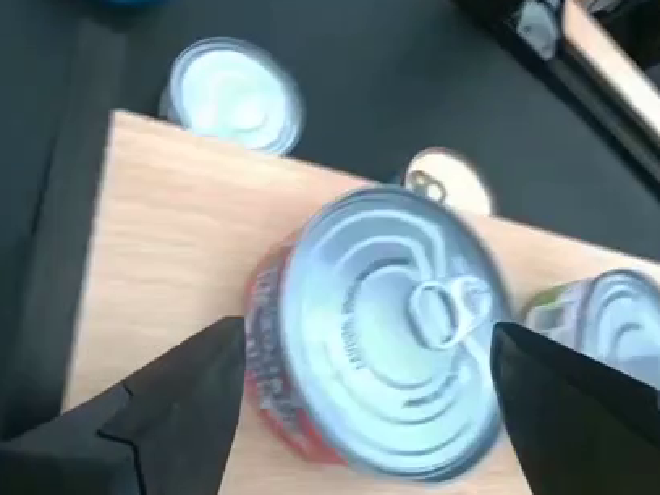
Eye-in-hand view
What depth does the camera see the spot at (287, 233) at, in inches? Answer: Approximately 6.9 in.
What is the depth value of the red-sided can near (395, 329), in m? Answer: 0.151 m from the camera.
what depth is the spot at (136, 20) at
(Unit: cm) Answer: Its depth is about 33.6 cm.
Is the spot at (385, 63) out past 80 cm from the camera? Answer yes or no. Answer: No
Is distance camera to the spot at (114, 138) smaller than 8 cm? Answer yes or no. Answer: No
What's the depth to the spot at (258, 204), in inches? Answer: Its depth is about 6.8 in.
